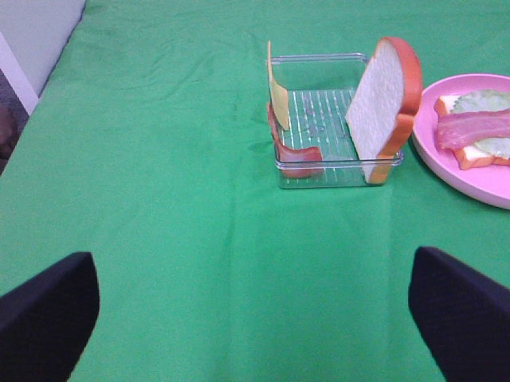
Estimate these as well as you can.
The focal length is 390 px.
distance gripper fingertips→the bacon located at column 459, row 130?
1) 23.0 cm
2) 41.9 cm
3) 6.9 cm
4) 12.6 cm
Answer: 2) 41.9 cm
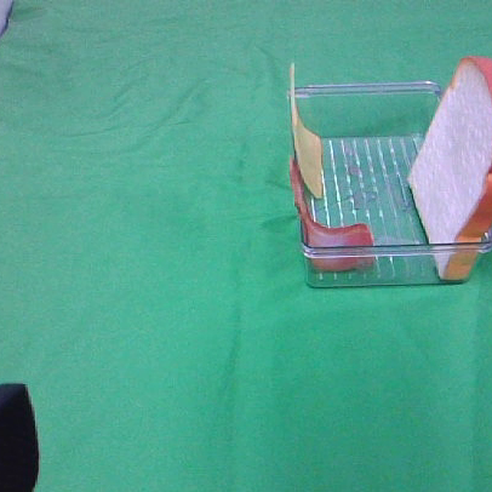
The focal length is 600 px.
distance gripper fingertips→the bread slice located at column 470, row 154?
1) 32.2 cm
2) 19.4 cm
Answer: 1) 32.2 cm
